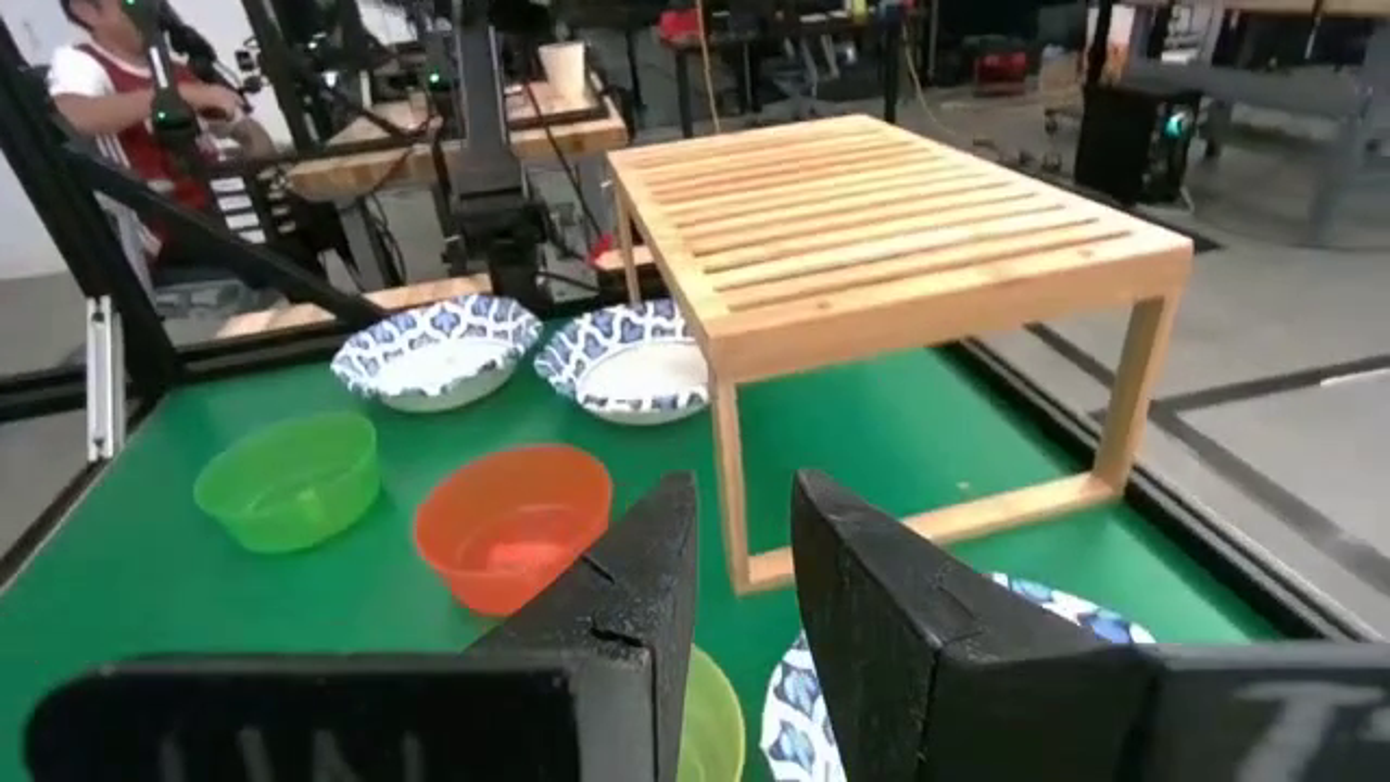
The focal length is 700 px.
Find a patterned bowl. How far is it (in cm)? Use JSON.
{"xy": [431, 359], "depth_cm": 60.0}
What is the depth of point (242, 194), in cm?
124.5
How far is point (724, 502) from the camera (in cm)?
35.6
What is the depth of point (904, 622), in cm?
6.6
